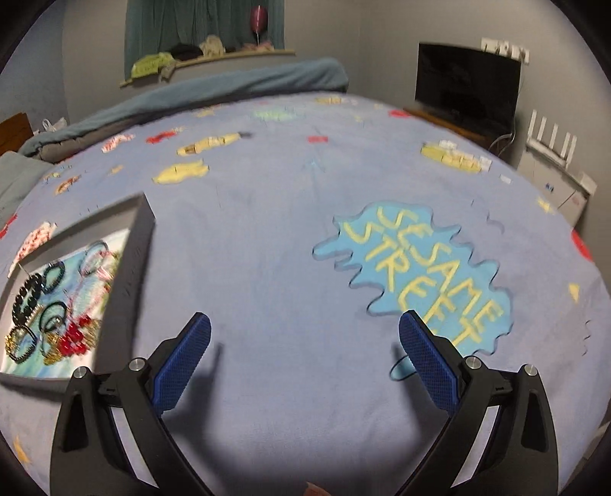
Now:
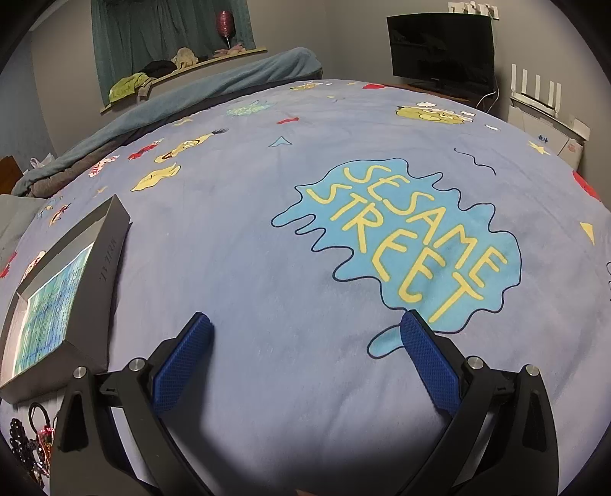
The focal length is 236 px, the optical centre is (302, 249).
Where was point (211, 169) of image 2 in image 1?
[244, 178]
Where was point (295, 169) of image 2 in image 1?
[331, 198]
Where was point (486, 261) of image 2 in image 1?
[486, 311]
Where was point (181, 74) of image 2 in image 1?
[207, 63]
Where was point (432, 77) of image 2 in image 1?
[453, 110]
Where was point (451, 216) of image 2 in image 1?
[463, 270]
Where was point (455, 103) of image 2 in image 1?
[474, 146]
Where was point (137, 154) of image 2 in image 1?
[155, 139]
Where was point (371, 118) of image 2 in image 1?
[398, 153]
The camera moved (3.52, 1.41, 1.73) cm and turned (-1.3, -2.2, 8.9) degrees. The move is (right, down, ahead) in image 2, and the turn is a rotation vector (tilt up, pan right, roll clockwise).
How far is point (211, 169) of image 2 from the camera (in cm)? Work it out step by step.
In image 1: (244, 178)
Lens distortion: too large to triangulate
Depth by eye ~ 25.7 cm
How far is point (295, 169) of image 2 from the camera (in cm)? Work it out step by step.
In image 1: (331, 198)
Lens distortion: small
Without the rotation = (331, 198) rotated by (1.3, 2.2, -8.9) degrees = (332, 187)
Parallax in x = 332 - 295 = 37 px
Pixels from centre = 332 - 302 = 30 px
Depth = (focal length * move right - pixels from centre * move ahead) / parallax = (236 * 3.52 - 30 * 1.73) / 37 = (830.72 - 51.9) / 37 = 778.82 / 37 = 21.0 cm
